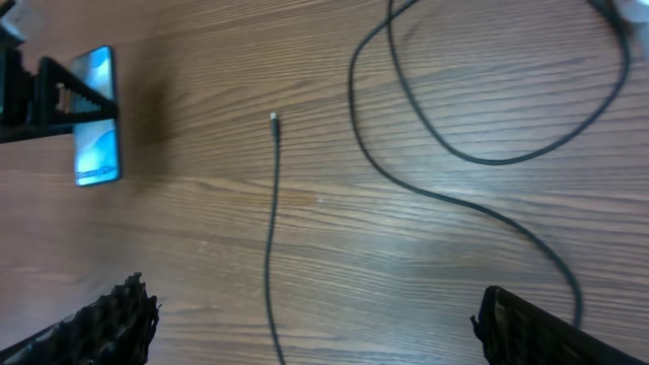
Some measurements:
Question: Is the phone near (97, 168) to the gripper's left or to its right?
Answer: Left.

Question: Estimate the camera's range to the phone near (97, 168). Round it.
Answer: 0.37 metres.

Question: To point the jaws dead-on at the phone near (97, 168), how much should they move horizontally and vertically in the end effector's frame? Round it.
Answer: Left by 0.25 metres, down by 0.07 metres.

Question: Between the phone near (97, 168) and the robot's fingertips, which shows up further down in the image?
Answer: The robot's fingertips.

